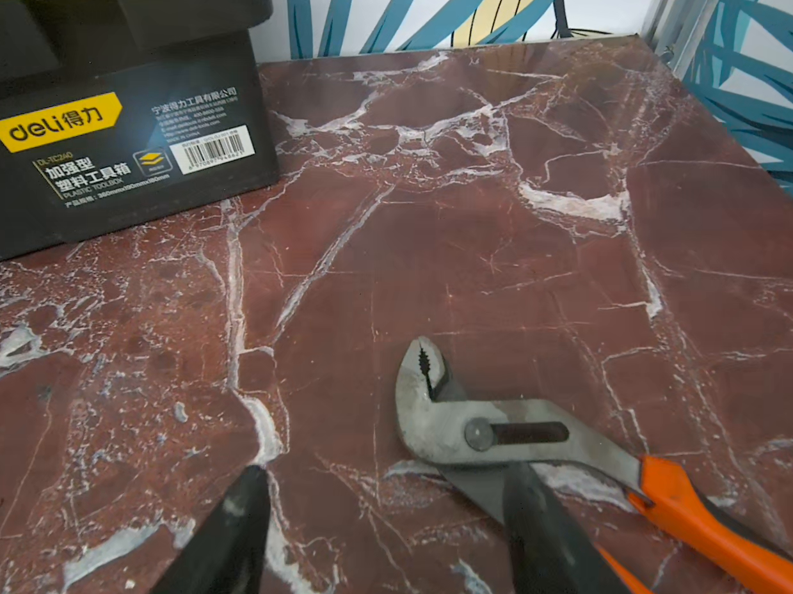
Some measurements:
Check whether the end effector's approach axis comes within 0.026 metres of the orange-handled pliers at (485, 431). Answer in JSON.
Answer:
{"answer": false}
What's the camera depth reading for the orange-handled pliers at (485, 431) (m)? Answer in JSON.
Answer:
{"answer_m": 0.167}
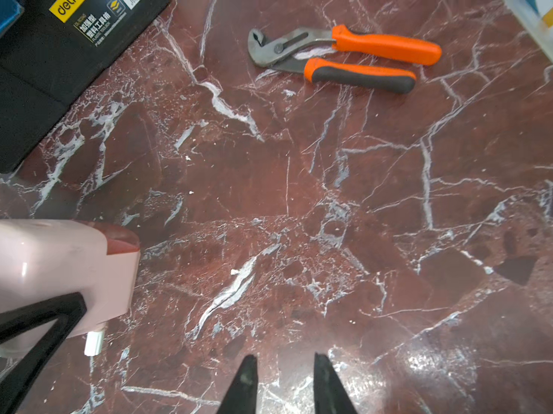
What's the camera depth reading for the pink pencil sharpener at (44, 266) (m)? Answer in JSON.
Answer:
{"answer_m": 0.149}
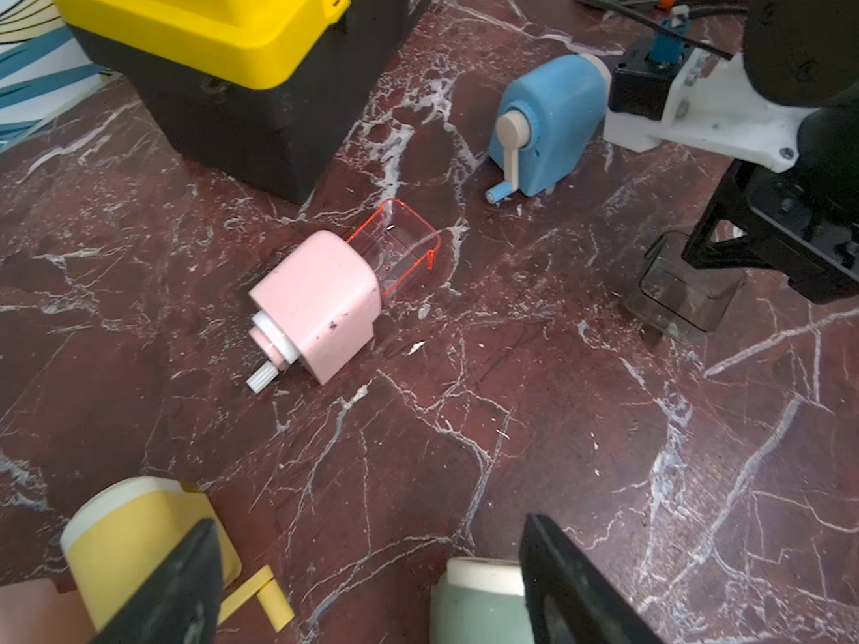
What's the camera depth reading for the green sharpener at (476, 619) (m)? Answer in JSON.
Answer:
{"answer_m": 0.185}
